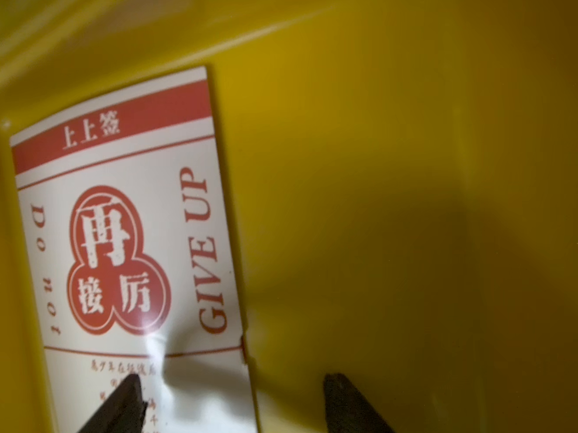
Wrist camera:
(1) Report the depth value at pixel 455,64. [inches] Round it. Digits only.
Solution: 3
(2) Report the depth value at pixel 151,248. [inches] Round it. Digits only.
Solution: 4
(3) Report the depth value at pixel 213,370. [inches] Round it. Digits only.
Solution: 4
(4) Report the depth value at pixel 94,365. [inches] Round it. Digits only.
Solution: 4
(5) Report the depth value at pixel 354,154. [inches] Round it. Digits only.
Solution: 4
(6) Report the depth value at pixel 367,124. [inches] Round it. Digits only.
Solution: 4
